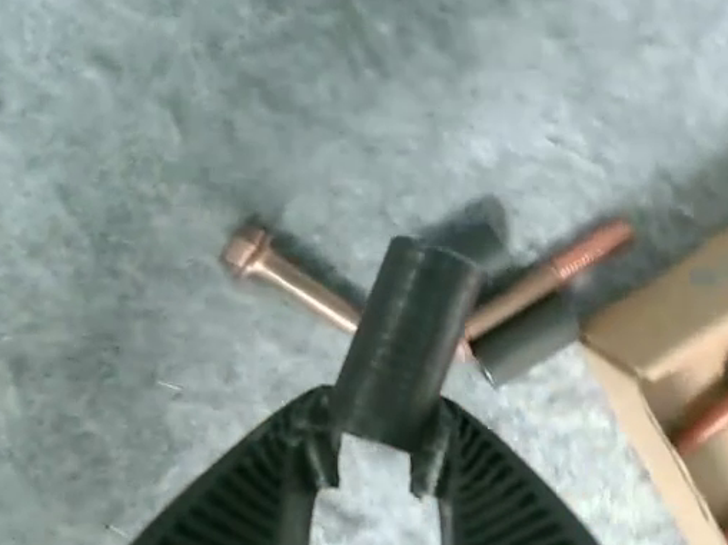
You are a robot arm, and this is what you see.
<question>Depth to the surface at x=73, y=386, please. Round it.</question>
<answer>8in</answer>
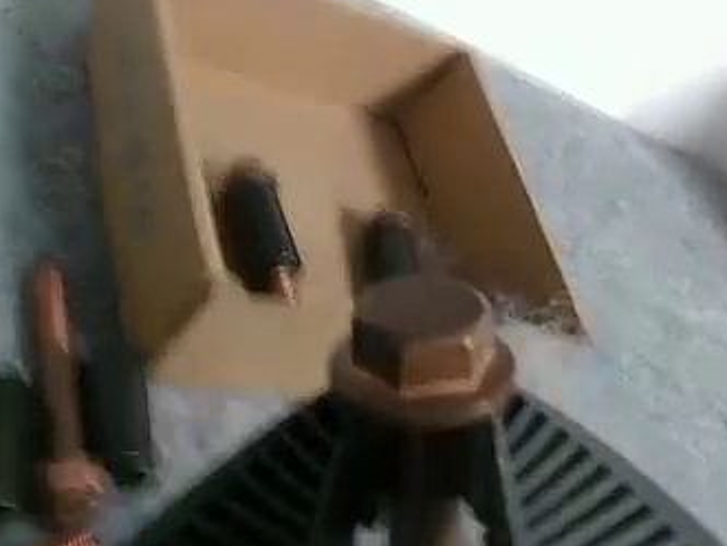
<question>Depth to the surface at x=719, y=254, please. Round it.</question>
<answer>23in</answer>
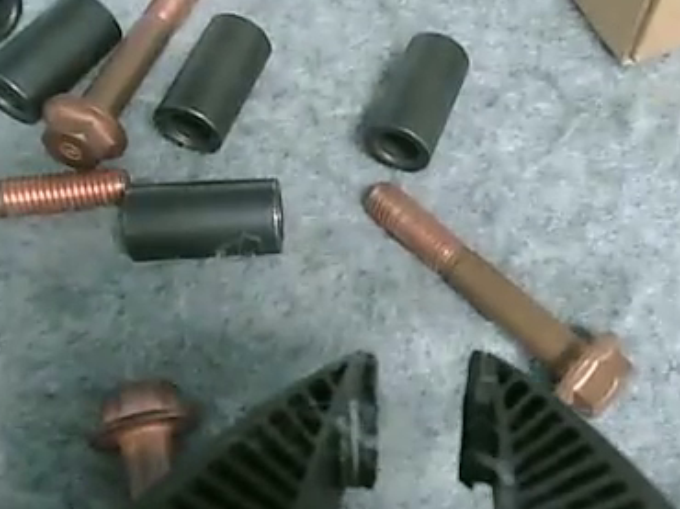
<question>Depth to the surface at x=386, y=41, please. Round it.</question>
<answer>9in</answer>
